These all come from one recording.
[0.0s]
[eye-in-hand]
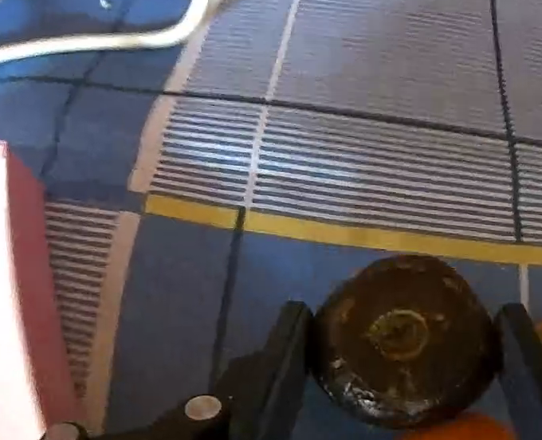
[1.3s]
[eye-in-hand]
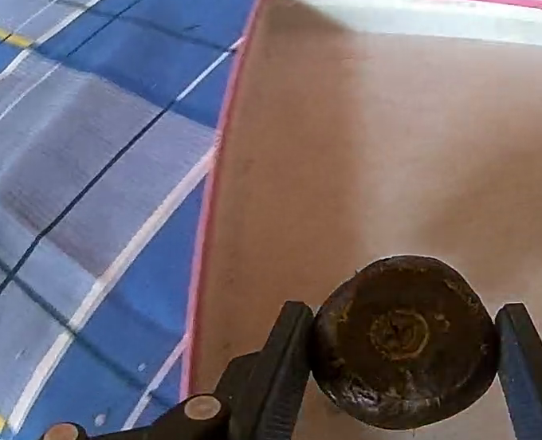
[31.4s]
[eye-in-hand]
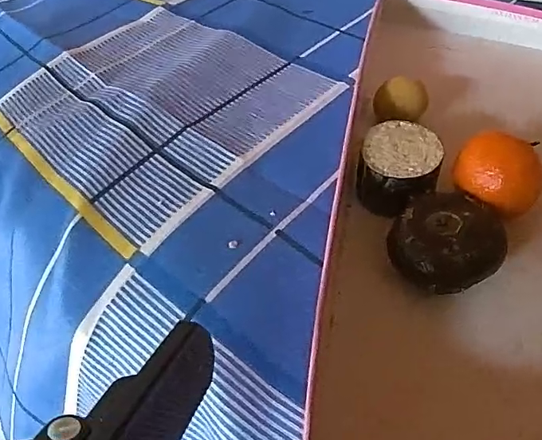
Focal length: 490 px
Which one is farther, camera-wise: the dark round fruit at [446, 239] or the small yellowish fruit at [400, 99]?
small yellowish fruit
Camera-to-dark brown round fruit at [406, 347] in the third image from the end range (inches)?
4.1
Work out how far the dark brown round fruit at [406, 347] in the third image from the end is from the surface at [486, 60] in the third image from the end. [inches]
5.4
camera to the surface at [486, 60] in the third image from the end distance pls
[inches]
7.2
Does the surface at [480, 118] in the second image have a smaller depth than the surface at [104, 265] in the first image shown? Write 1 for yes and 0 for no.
0
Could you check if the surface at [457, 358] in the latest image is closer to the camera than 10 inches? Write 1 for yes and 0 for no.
1
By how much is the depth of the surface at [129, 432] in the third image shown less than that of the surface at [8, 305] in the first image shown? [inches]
1.5
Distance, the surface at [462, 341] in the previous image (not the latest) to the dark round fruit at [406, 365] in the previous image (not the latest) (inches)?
0.5
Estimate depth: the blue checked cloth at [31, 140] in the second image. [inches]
8.7
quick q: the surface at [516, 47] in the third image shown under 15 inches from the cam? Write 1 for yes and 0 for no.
1
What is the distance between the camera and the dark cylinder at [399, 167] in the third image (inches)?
7.4
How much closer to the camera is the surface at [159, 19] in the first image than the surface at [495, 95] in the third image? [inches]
2.1
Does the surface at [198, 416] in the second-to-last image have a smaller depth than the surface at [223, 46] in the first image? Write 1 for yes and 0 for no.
1
